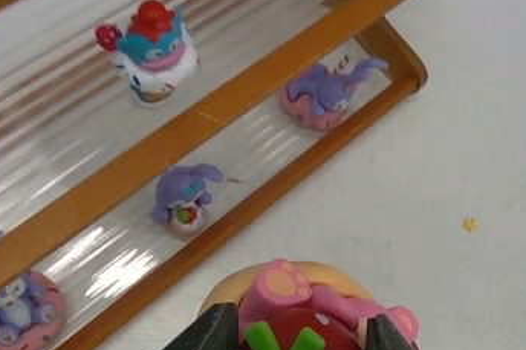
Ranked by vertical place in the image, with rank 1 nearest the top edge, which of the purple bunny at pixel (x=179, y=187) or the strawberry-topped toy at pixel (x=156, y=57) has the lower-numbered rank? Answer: The strawberry-topped toy
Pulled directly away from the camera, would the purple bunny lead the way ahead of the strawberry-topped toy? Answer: Yes
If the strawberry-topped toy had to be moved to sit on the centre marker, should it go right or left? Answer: Right
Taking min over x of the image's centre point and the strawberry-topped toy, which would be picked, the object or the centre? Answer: The object
